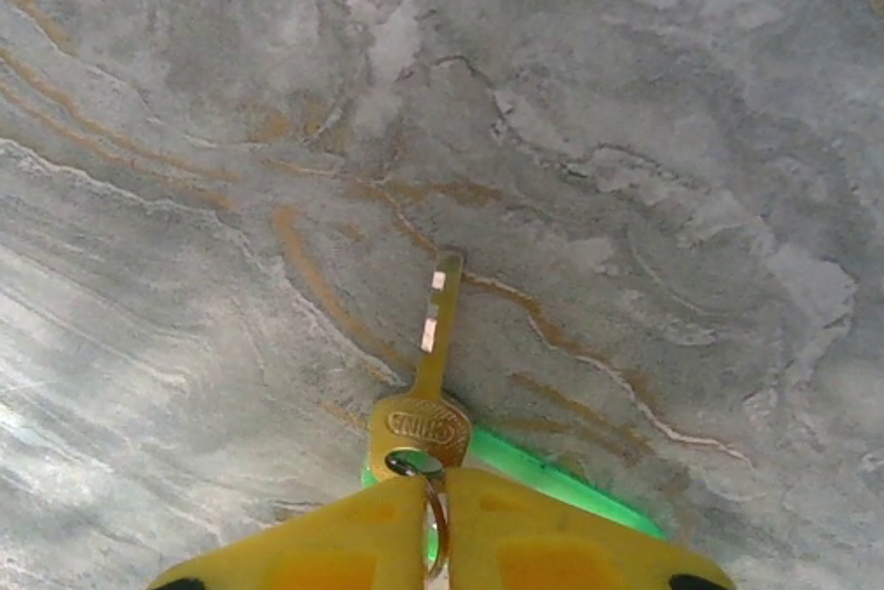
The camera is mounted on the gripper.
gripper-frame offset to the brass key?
0.003 m to the left / 0.009 m up / 0.006 m forward
